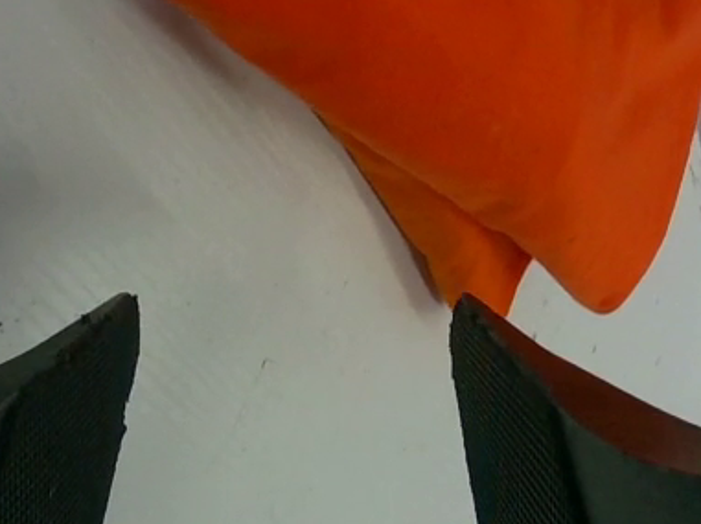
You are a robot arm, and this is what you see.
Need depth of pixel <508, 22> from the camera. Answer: 19.7 cm
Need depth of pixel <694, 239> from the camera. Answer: 47.6 cm
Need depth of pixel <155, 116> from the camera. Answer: 18.5 cm
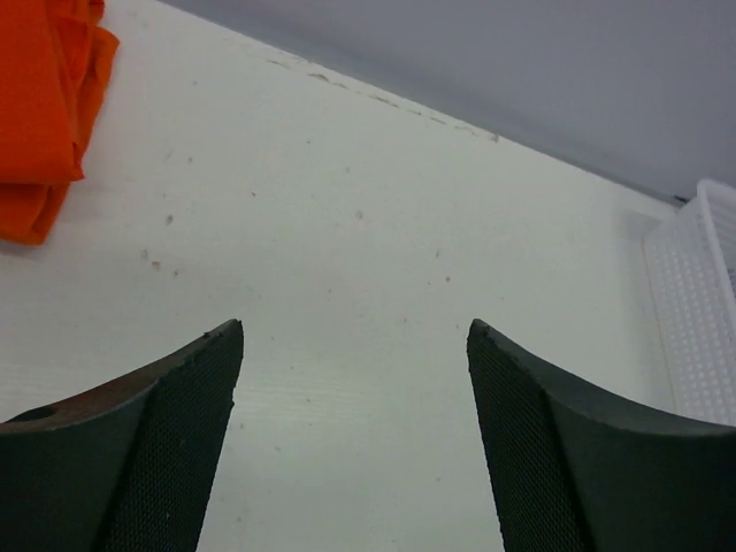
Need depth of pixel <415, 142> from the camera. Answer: 48.2 cm
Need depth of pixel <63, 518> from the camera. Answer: 6.6 cm
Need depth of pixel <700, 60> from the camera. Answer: 47.3 cm
